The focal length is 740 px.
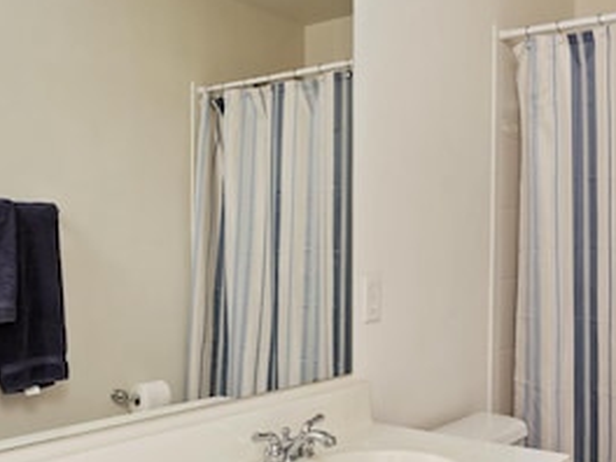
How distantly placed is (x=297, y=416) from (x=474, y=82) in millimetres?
1277

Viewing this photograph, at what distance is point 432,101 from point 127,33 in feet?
3.35

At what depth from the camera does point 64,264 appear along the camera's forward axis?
132 cm

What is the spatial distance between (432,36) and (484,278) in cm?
79

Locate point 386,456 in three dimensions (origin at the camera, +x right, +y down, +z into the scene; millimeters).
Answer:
(172, 490, 1573)

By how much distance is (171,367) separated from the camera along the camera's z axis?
4.81 feet

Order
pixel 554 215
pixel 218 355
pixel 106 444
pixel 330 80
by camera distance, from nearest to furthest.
pixel 106 444, pixel 218 355, pixel 330 80, pixel 554 215

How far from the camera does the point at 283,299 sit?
1.71 meters

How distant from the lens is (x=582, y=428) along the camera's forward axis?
229cm

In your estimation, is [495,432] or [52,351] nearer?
[52,351]

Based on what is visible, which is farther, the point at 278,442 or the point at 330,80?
the point at 330,80

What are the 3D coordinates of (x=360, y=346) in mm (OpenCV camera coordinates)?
(138, 299, 1886)

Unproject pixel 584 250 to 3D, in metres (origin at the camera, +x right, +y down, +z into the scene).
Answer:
(0.89, 0.06, 2.31)

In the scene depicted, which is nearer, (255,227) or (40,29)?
(40,29)

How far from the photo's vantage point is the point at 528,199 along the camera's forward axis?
2436mm

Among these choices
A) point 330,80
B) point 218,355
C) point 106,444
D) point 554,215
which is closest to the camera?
point 106,444

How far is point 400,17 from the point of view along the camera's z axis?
6.69 feet

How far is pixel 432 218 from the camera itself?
2.16m

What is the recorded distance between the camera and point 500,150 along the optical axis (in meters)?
2.49

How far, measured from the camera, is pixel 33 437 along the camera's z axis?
4.01 feet

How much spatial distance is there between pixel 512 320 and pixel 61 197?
1695 millimetres

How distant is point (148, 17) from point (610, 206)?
5.00 feet

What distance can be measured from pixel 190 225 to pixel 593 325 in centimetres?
141
